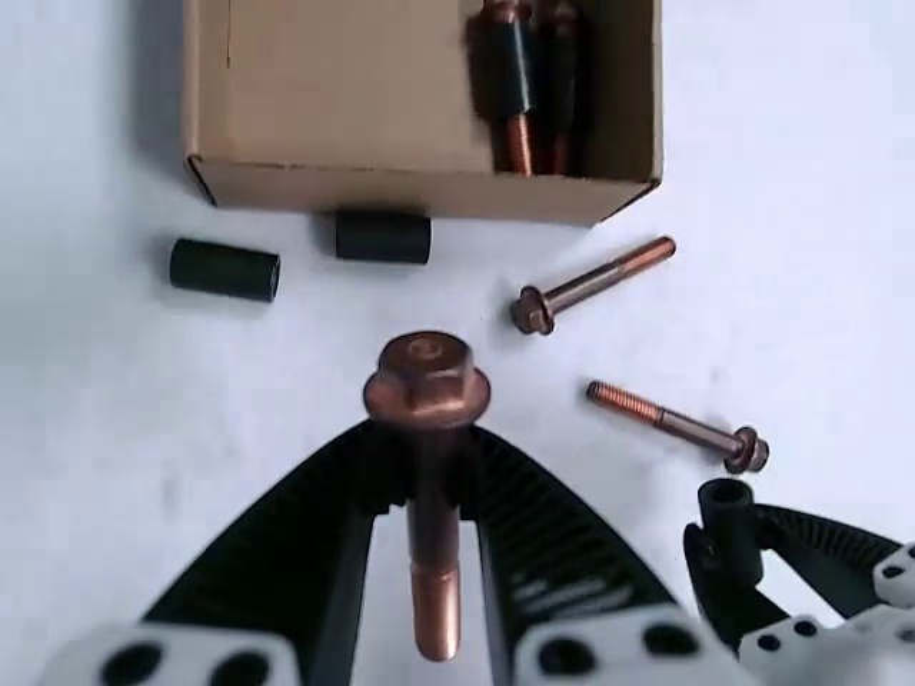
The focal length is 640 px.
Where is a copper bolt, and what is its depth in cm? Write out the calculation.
Location: (745, 450)
Edges: (609, 384), (765, 462)
Size in the image = √((765 − 609)² + (462 − 384)²) = 174 px
Actual size ≈ 7.5 cm
Depth = focal length × actual size / size in the image = 640 × 7.5 / 174 = 27.6 cm
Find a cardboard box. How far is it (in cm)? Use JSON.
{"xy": [325, 106], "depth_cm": 26.1}
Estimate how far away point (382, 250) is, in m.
0.25
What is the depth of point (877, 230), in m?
0.30
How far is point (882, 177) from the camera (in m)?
0.30
